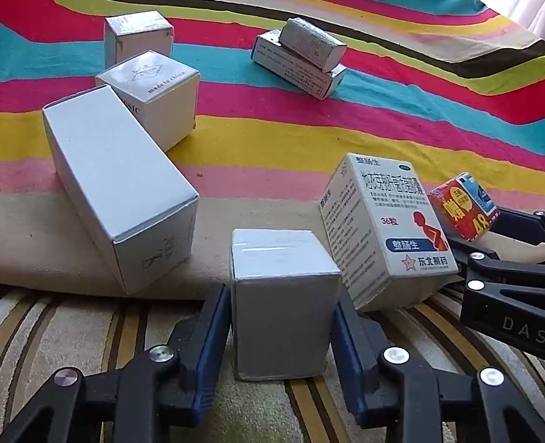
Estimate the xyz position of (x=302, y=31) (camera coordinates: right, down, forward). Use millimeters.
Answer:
(21, -138, 213)

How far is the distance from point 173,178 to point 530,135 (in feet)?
1.79

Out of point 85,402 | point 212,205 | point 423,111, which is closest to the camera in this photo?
point 85,402

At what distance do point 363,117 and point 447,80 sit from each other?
0.881 feet

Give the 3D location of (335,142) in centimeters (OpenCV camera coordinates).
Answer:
(4.3, -5.3, 21.9)

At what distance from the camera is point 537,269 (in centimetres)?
10.9

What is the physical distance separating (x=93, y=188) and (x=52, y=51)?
205 mm

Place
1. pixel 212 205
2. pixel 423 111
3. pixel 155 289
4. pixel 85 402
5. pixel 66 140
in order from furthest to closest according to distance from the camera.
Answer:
pixel 423 111, pixel 212 205, pixel 155 289, pixel 66 140, pixel 85 402

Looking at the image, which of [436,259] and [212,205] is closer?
[436,259]

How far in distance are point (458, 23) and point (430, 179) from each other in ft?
1.80

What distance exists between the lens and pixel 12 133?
0.15 metres

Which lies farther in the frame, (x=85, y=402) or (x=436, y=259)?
(x=436, y=259)

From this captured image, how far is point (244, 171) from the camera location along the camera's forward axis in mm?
181

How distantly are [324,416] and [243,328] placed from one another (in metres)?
0.04

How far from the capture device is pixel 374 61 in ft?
1.13

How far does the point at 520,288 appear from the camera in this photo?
0.334 feet

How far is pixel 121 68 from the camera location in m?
0.14

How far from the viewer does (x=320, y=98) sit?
0.807ft

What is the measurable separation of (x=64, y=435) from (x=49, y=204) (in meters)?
0.12

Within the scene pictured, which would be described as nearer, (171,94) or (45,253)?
(45,253)

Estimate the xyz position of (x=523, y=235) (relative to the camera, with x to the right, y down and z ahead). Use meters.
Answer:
(0.161, 0.011, 0.168)

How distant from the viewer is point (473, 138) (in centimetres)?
30.6

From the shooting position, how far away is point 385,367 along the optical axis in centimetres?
7.4
